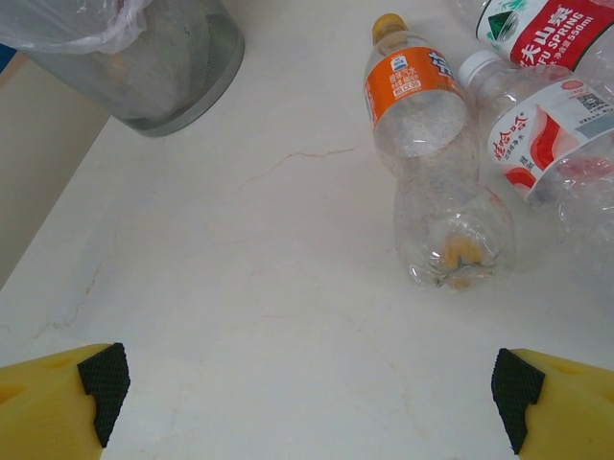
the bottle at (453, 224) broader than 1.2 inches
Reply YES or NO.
YES.
